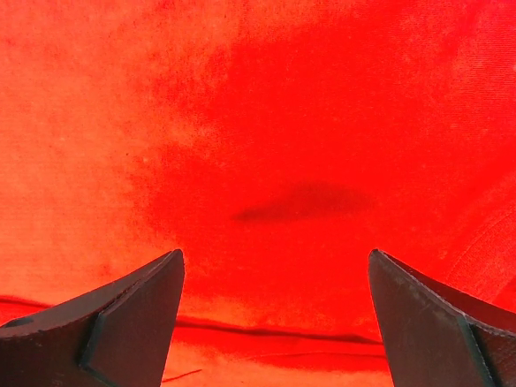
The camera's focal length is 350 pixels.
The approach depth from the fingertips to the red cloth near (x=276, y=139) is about 3.9 centimeters.
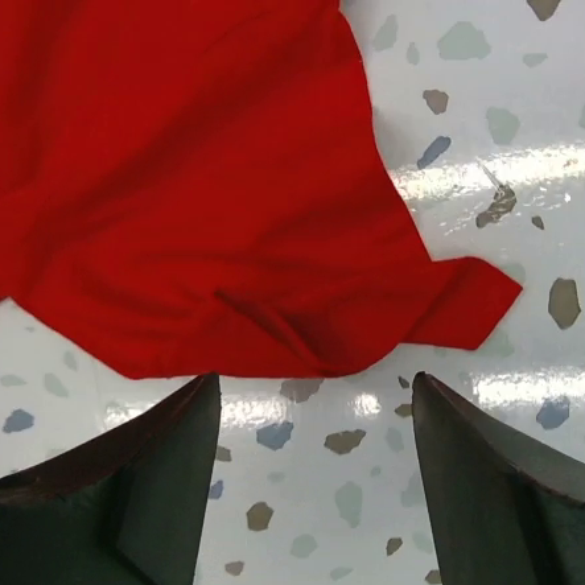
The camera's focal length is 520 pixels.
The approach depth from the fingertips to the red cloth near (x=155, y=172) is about 11.2 centimeters.
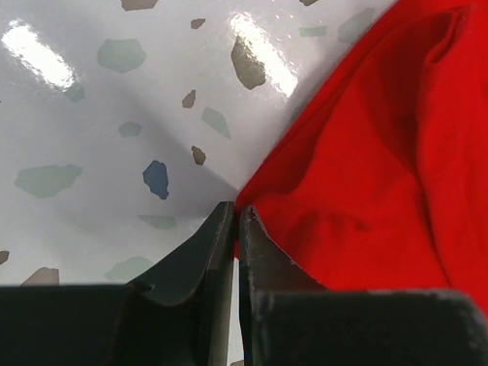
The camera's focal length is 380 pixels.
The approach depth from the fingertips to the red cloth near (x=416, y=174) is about 1.8 centimeters.
